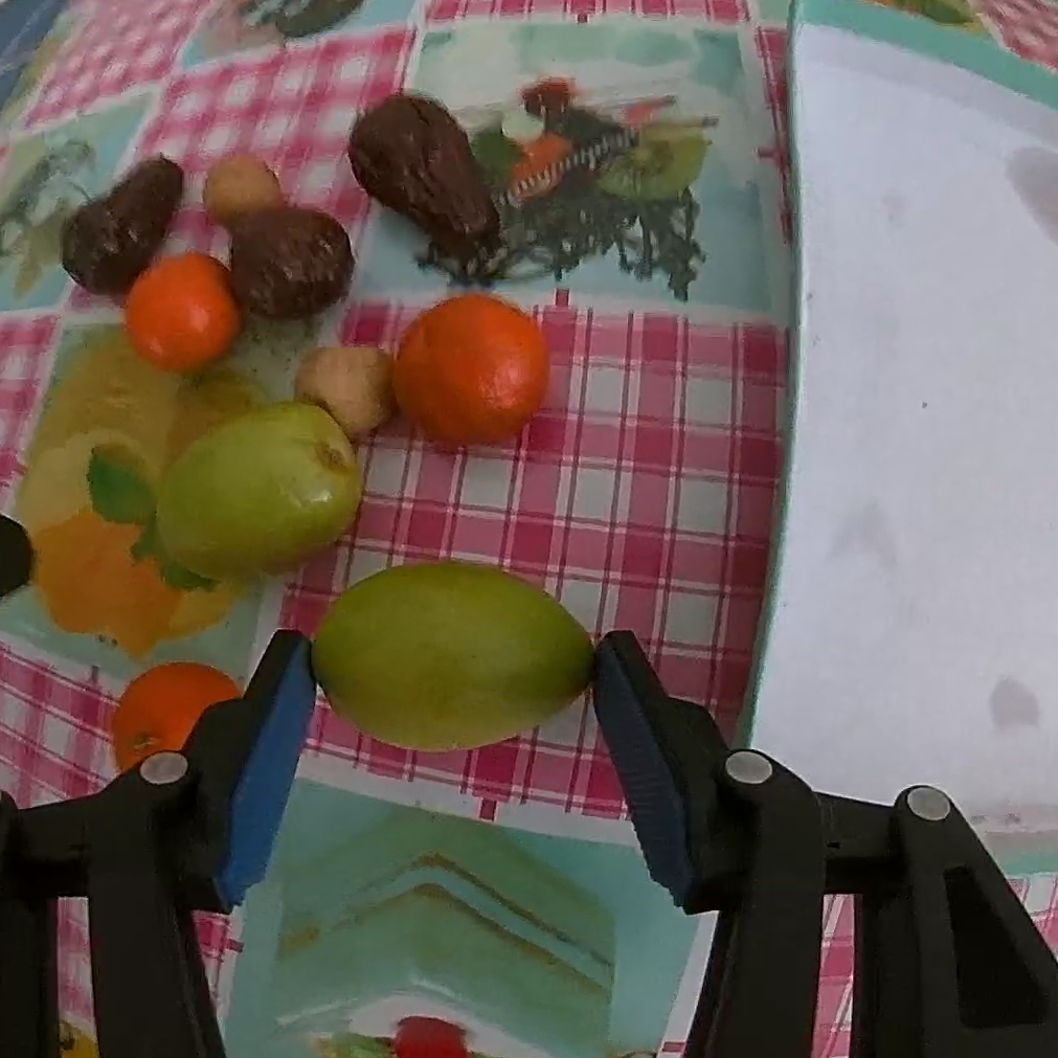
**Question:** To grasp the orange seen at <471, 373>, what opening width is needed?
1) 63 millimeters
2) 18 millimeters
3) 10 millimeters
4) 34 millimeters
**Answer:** 4

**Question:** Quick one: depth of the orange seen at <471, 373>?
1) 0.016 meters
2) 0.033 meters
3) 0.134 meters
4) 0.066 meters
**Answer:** 3

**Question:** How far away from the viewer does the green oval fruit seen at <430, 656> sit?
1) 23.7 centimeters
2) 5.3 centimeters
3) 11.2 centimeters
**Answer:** 3

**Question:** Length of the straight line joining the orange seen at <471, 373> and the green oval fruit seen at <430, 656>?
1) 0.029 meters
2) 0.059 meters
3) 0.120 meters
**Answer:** 2

